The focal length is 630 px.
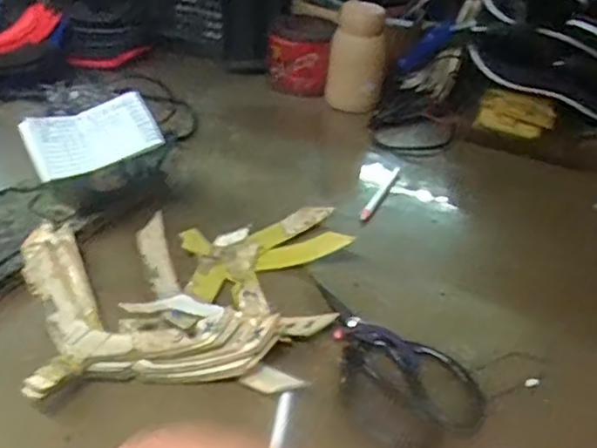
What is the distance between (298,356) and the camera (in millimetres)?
493

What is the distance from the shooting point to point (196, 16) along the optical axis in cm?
94.7

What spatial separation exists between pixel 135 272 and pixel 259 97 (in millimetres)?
469

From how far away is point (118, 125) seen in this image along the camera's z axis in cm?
57.2

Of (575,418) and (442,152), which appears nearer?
(575,418)

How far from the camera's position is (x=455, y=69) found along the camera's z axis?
89.2 cm

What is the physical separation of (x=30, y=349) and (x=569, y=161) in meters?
0.69

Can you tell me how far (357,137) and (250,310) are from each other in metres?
0.43

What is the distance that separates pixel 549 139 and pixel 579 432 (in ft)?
1.46

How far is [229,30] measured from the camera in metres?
0.93

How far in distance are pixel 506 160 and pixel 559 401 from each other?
39.3cm

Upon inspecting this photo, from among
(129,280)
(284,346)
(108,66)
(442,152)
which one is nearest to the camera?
(284,346)

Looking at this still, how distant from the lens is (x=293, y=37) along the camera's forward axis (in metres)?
0.90

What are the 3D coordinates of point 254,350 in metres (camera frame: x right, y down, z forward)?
(-0.033, 0.095, 0.470)

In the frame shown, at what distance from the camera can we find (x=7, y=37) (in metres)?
0.88

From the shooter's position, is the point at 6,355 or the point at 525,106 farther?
the point at 525,106

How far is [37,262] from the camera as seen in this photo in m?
0.52

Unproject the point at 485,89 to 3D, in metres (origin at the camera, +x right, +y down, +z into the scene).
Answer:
(0.265, -0.192, 0.893)

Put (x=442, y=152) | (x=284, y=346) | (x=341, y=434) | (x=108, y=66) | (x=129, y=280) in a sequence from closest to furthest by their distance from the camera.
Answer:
(x=341, y=434) → (x=284, y=346) → (x=129, y=280) → (x=442, y=152) → (x=108, y=66)

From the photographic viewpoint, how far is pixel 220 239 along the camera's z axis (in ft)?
1.98

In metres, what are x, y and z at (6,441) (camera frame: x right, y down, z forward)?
(-0.194, 0.145, 0.417)

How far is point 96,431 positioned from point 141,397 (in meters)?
0.04

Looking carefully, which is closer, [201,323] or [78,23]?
[201,323]
